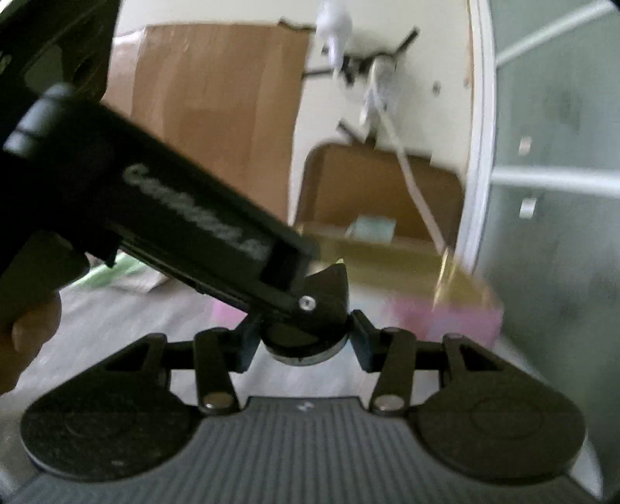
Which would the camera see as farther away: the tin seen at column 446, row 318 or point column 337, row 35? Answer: point column 337, row 35
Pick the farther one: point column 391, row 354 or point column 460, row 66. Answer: point column 460, row 66
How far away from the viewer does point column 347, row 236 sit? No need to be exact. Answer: approx. 54 cm
